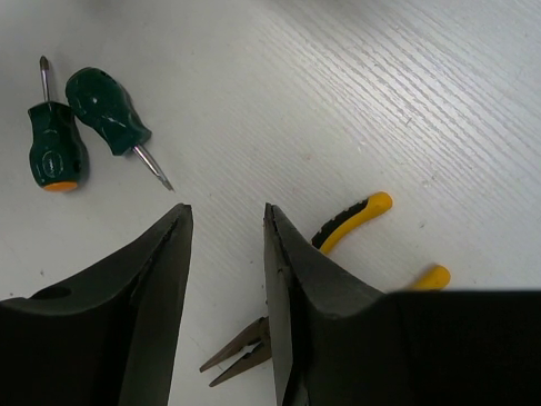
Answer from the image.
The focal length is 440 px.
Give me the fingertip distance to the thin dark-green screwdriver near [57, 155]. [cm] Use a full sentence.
The thin dark-green screwdriver near [57, 155] lies roughly 18.3 cm from the fingertips.

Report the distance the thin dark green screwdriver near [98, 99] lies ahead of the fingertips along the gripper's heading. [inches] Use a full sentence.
Looking down the gripper's axis, the fingertips are behind the thin dark green screwdriver near [98, 99] by 4.9 in.

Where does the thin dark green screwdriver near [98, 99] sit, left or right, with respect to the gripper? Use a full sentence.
The side of the gripper that the thin dark green screwdriver near [98, 99] is on is the left.

